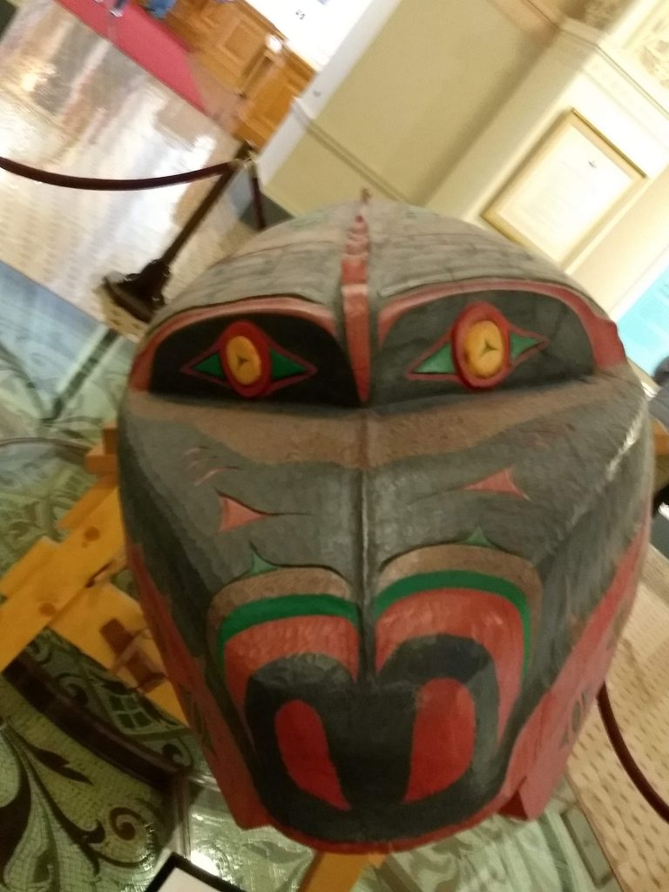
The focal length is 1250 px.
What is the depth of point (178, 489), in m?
1.490
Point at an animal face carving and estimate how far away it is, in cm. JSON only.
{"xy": [382, 519], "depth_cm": 136.9}
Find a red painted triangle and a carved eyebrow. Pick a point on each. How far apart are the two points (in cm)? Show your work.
Red painted triangle: pixel (497, 484), depth ≈ 141.3 cm
Carved eyebrow: pixel (554, 290), depth ≈ 164.9 cm
Difference across the image ≈ 27.1 cm
Depth difference = 164.9 − 141.3 = 23.6 cm
Total distance = √(difference across the image² + depth difference²) = √(27.1² + 23.6²) = 35.9 cm
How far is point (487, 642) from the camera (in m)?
1.320
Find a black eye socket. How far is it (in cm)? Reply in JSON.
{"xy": [254, 361], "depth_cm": 161.7}
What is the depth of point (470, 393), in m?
1.579
